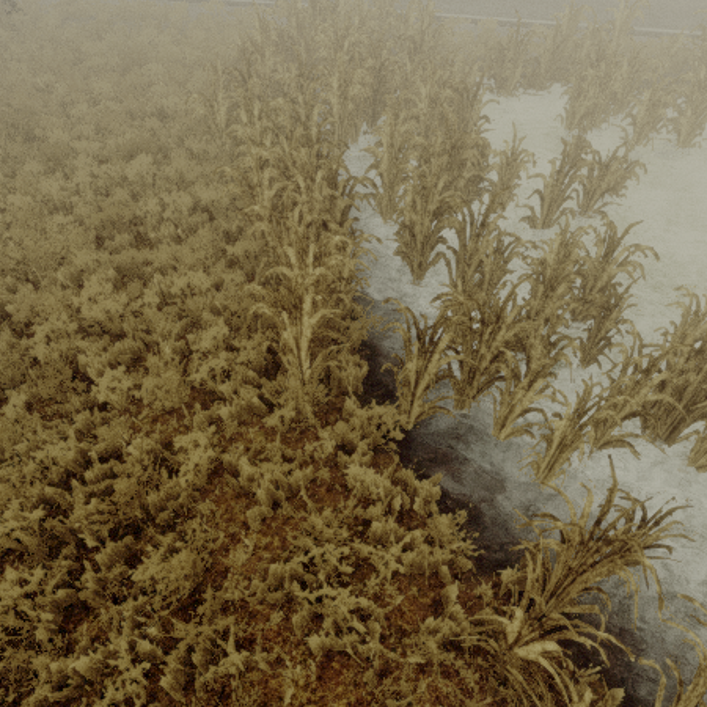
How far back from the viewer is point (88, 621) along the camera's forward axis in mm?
4536

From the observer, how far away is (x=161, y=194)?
8.93 meters

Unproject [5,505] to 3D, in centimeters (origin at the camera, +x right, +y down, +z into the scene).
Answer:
(-345, 151, 502)

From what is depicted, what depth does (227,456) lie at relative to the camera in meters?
5.41

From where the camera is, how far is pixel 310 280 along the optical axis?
19.2 feet

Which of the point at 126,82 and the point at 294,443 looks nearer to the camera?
the point at 294,443

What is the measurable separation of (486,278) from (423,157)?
9.22 feet

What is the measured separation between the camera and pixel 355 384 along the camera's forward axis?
6140mm

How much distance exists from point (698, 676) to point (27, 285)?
28.2 ft

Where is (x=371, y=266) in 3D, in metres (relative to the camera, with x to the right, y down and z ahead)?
(0.29, -1.40, 8.09)

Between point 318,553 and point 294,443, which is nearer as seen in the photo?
point 318,553

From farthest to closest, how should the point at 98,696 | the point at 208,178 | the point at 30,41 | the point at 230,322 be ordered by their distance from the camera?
the point at 30,41, the point at 208,178, the point at 230,322, the point at 98,696

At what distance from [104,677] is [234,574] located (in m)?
1.28

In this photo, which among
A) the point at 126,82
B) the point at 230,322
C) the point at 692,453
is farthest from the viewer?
the point at 126,82

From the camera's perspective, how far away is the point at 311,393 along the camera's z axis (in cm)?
574

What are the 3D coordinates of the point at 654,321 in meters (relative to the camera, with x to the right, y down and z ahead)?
(4.53, -0.48, 7.49)

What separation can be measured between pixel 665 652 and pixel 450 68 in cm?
1085

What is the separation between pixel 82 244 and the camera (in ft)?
26.8

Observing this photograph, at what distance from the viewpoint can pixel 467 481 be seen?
5.42 m

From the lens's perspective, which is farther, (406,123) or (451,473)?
(406,123)

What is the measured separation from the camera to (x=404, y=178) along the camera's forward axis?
823cm

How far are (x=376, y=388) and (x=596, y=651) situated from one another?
3431 millimetres

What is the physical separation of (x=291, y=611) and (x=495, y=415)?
2900 millimetres
